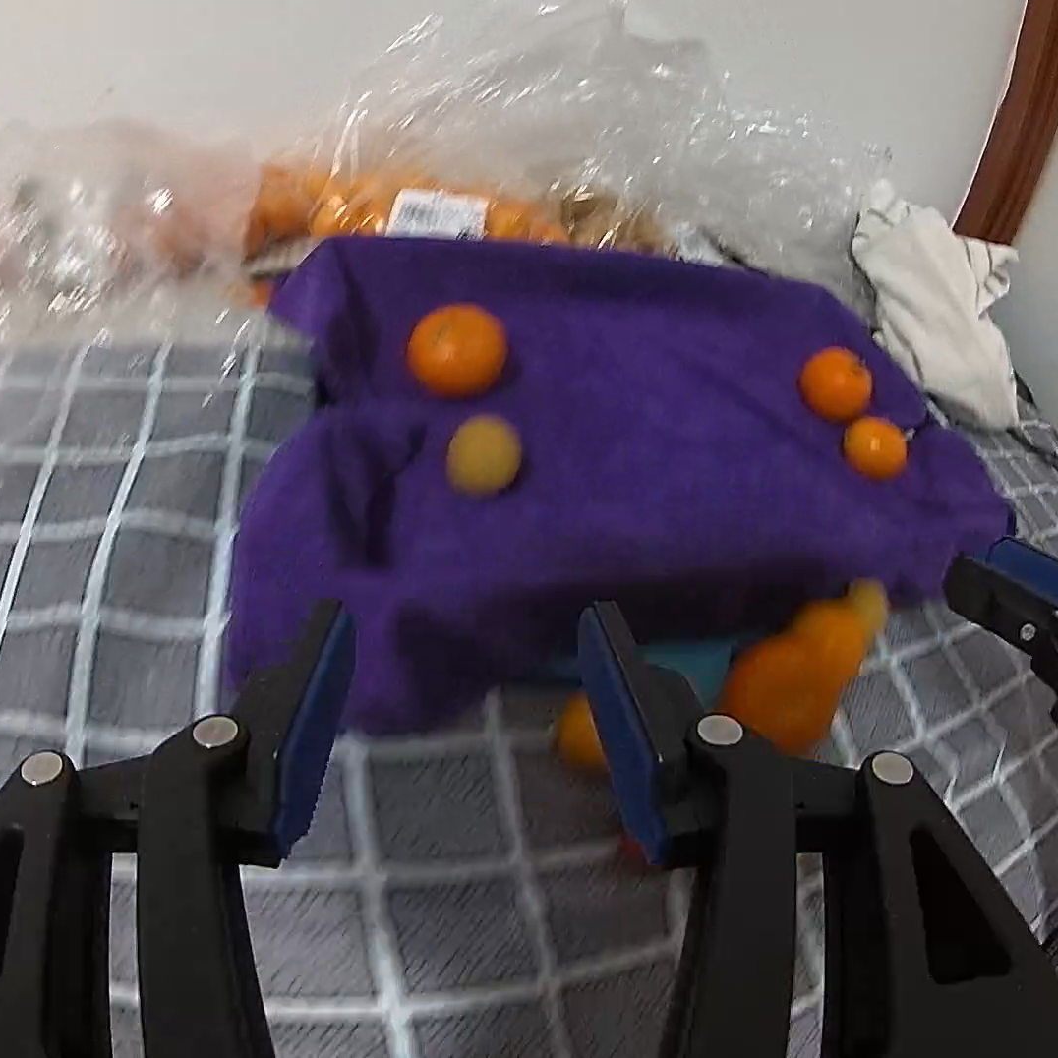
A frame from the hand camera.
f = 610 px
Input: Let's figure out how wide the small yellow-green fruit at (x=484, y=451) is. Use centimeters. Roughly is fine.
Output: 3 centimeters
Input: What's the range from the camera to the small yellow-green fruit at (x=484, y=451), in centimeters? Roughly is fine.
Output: 21 centimeters
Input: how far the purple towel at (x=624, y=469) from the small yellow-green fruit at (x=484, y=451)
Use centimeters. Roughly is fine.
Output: 7 centimeters
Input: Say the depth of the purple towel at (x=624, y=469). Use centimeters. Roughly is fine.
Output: 25 centimeters
